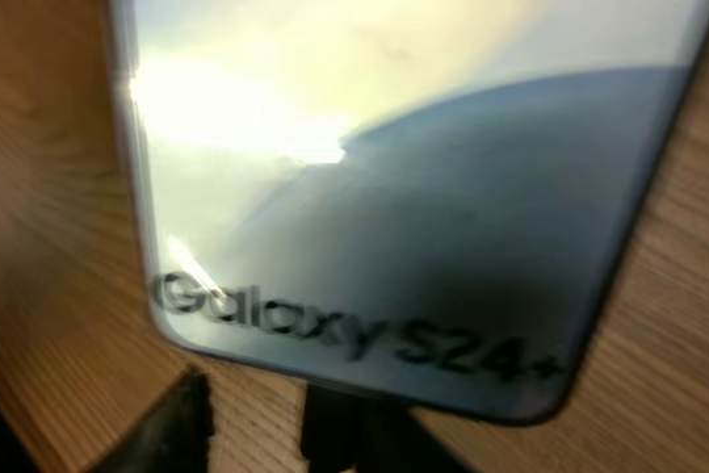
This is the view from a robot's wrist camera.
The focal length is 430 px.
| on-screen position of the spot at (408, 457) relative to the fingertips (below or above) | below |
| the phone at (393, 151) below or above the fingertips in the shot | above |
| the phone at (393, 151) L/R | right |
